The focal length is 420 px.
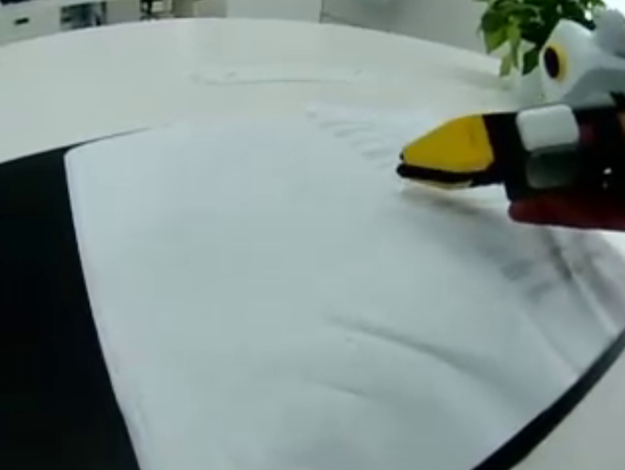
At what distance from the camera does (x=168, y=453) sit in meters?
0.12

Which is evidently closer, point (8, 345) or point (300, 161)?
point (8, 345)

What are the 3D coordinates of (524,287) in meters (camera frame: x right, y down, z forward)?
(0.121, 0.024, 0.216)

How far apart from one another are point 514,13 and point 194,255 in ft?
2.81

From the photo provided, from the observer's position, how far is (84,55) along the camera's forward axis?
0.55m

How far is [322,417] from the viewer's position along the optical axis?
0.14 m

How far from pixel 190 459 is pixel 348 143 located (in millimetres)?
264

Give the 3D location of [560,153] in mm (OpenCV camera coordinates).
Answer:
(133, -48, 195)

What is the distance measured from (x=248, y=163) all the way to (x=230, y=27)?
698 mm

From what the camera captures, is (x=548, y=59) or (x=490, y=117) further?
(x=548, y=59)

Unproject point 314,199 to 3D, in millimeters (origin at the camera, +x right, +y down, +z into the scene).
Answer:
(1, -22, 251)

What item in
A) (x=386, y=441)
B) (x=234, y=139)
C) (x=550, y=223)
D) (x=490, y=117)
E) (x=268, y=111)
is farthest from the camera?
(x=268, y=111)

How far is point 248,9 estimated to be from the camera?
2.57 m

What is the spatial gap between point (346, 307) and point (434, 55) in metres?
1.02

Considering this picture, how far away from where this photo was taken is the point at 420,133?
38.5 cm

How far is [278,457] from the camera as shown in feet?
0.40

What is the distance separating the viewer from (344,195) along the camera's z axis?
26.0cm

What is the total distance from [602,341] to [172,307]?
0.747ft

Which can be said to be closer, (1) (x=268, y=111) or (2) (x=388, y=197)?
(2) (x=388, y=197)

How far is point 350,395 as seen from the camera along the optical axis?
145 mm

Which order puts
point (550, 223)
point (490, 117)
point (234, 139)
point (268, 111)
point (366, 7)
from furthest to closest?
point (366, 7), point (268, 111), point (234, 139), point (550, 223), point (490, 117)

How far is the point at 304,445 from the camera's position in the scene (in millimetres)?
126

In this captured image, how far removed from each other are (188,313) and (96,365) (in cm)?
4.4
